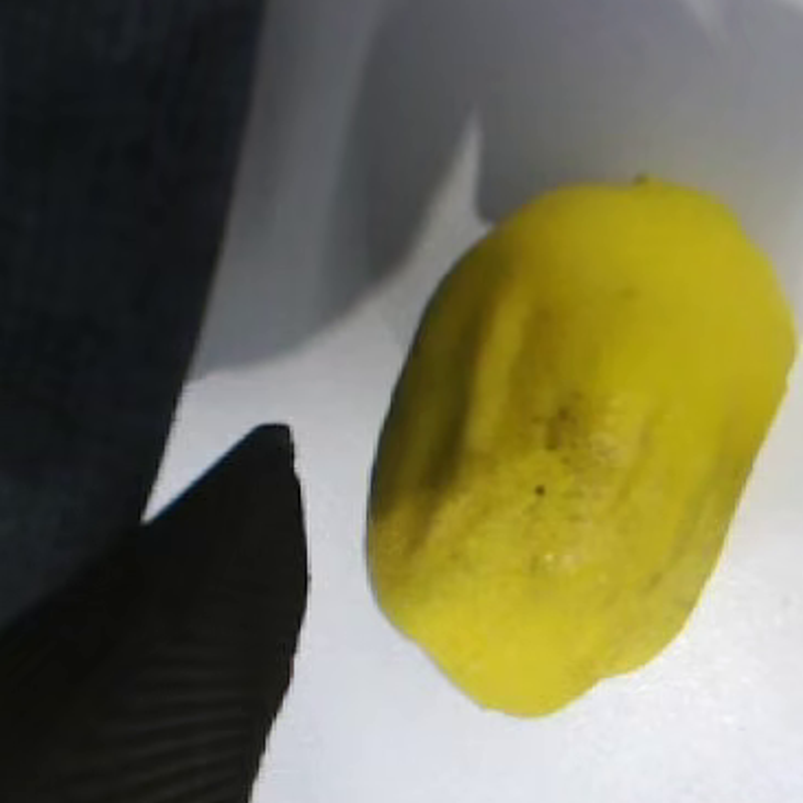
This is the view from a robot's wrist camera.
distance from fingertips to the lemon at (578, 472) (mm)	7
